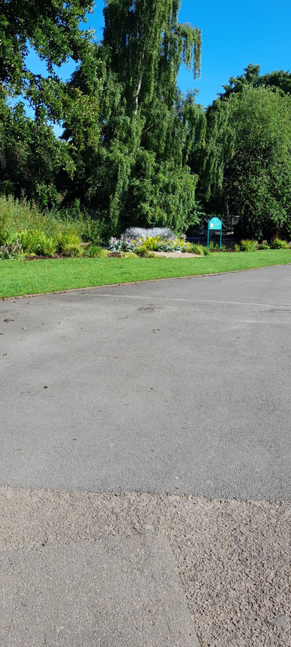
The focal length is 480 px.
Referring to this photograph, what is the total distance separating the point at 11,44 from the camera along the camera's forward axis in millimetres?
12625

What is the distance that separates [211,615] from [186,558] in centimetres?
36

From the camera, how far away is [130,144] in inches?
825

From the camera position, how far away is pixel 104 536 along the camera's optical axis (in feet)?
8.47

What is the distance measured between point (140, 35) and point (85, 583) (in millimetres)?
24658

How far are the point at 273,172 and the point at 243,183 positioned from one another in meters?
1.96

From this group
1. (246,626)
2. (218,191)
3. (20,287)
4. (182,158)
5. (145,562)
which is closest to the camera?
(246,626)

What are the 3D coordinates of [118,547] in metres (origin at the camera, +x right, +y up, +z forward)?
(-0.14, -1.18, 2.49)

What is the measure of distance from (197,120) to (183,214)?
469cm

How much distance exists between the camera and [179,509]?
2.83m

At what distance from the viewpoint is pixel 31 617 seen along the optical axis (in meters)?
2.06

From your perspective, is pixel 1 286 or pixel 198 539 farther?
pixel 1 286

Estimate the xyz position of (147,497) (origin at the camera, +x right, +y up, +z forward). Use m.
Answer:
(0.02, -1.08, 2.95)

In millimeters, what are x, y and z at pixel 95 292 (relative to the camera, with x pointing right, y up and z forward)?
(-1083, 669, 10428)

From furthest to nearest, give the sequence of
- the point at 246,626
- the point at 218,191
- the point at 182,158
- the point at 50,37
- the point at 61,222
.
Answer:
the point at 218,191 > the point at 182,158 > the point at 61,222 > the point at 50,37 > the point at 246,626

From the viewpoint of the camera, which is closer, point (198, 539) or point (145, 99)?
point (198, 539)

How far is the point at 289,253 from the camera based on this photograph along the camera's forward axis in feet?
82.8

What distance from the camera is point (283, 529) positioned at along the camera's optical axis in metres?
2.67

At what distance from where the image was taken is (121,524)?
2.67 m

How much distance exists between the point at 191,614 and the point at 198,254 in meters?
19.5

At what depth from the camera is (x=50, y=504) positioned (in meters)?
2.86

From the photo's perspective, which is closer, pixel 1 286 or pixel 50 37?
pixel 1 286

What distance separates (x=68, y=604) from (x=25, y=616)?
0.62 ft
